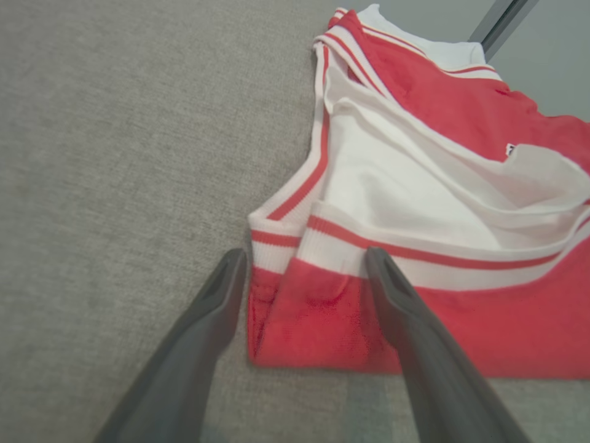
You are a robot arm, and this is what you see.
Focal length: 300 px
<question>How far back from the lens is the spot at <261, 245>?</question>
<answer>100 mm.</answer>
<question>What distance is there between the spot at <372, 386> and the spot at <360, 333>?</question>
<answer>16 mm.</answer>
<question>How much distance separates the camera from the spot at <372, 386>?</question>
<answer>90 mm.</answer>
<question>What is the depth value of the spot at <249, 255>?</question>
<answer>102 mm.</answer>
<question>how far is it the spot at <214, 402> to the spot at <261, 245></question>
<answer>47 mm.</answer>
